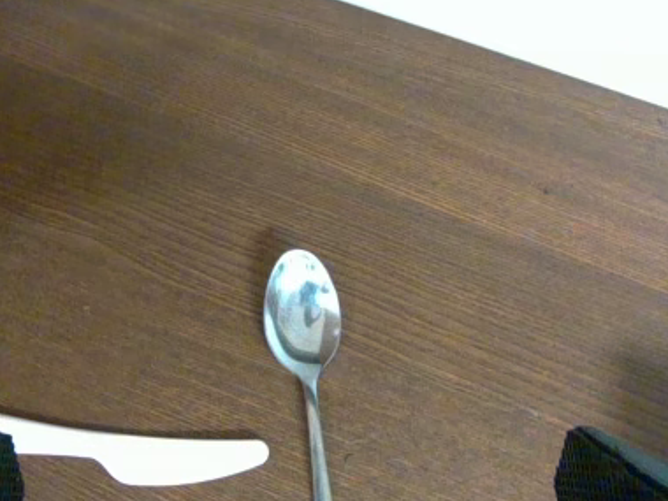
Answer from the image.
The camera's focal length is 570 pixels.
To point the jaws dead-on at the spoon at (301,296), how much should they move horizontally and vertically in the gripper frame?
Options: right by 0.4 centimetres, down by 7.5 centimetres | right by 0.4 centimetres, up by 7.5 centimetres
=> right by 0.4 centimetres, down by 7.5 centimetres
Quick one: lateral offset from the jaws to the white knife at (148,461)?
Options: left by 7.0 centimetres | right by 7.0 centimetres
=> left by 7.0 centimetres
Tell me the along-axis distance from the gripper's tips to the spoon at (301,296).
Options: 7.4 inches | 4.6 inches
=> 7.4 inches
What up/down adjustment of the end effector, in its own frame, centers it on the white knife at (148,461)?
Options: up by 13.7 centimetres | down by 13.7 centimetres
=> down by 13.7 centimetres
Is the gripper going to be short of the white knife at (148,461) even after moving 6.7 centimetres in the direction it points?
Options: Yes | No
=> Yes
